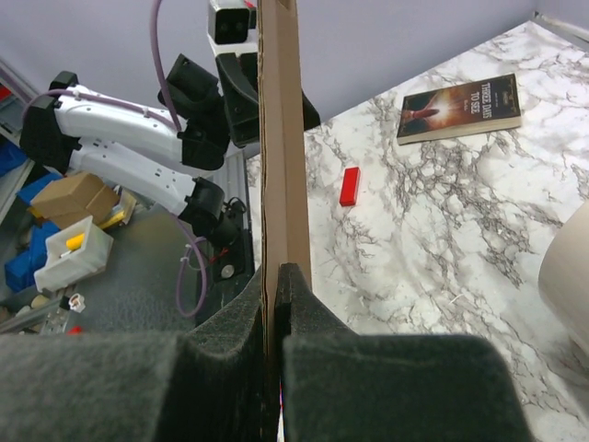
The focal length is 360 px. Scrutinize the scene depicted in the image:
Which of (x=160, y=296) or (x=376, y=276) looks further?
(x=160, y=296)

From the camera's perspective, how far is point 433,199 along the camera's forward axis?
0.602 metres

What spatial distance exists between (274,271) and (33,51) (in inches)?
33.58

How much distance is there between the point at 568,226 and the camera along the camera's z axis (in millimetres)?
276

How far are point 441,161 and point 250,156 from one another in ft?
1.629

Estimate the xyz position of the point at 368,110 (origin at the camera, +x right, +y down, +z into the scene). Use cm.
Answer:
(16.5, -25.7, 82.5)

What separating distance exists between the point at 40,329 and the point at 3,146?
2.074 meters

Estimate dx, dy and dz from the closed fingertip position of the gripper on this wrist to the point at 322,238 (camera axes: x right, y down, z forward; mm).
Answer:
(54, 10, 509)

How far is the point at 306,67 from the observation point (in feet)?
2.686

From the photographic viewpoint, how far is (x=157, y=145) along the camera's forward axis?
1.729 feet

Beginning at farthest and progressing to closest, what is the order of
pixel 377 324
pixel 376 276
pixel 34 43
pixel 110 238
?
pixel 110 238
pixel 34 43
pixel 376 276
pixel 377 324

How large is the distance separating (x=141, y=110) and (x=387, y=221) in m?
0.423

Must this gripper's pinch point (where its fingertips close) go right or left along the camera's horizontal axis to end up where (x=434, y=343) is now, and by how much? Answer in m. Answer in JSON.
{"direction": "right", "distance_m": 0.020}

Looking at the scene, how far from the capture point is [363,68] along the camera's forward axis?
84.0cm

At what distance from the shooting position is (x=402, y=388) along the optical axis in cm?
3.1

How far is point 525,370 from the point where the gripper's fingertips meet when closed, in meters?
0.402

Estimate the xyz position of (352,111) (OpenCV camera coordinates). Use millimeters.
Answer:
(132, -259, 845)

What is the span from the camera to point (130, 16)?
689mm

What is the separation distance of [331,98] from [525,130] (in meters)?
0.435

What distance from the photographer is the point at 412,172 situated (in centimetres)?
65.5

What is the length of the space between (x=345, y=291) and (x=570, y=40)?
0.645 meters

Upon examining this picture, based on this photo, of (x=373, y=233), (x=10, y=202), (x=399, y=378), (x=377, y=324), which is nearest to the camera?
(x=399, y=378)

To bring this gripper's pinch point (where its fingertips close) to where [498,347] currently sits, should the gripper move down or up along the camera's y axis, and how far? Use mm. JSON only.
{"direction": "down", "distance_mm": 133}

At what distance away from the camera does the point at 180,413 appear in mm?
32

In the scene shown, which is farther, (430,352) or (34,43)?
(34,43)

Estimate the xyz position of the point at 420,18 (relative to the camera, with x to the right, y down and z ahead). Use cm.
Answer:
(26.9, -44.2, 77.9)

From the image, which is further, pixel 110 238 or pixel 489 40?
pixel 110 238
